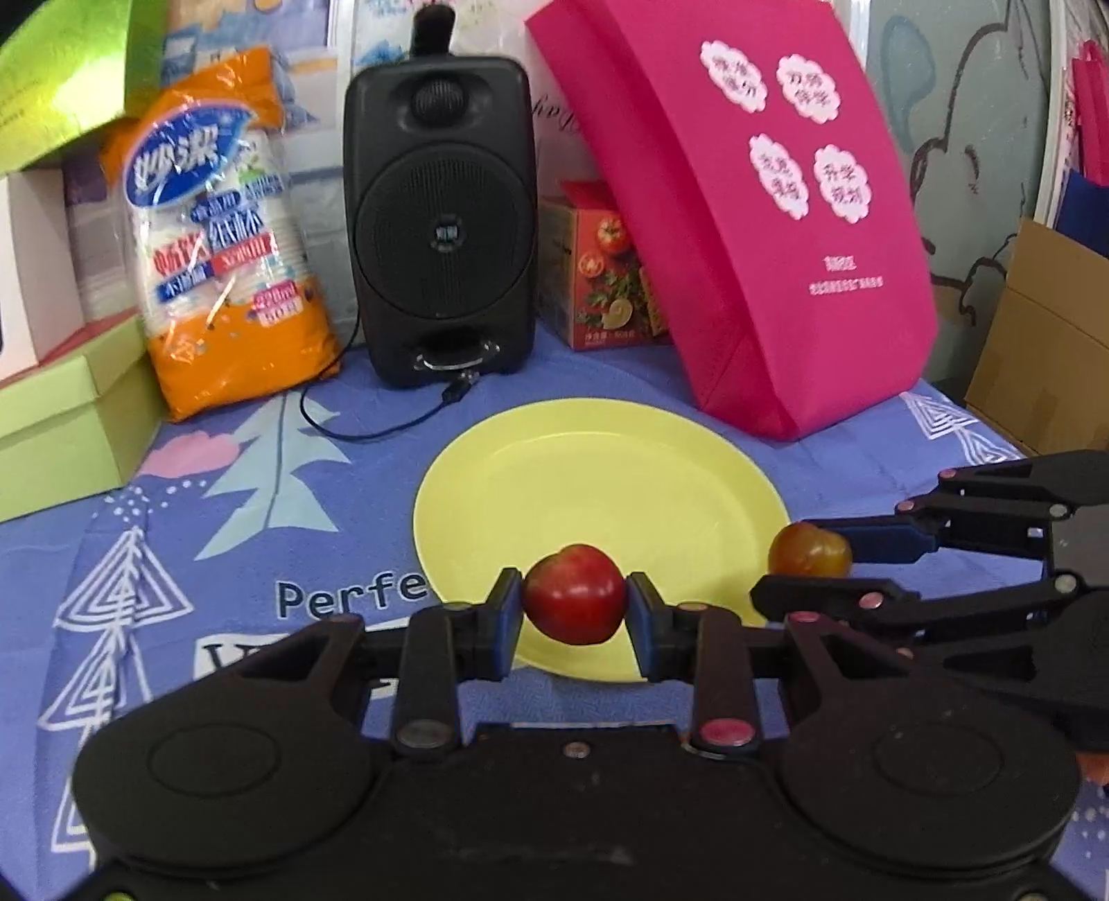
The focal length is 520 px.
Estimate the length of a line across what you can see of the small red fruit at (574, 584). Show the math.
Actual size ≈ 2.8 cm
Opposite edges: (574, 544), (574, 644)
Size in the image = 644 − 544 = 100 px
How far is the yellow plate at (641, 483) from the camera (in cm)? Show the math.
Actual size ≈ 18.6 cm
Opposite edges: (419, 492), (787, 520)
Size in the image = √((787 − 419)² + (520 − 492)²) = 369 px
Distance = focal length × actual size / size in the image = 520 × 18.6 / 369 = 26.2 cm
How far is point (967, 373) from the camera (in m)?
0.981
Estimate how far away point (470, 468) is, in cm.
27.5
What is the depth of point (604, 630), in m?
0.134
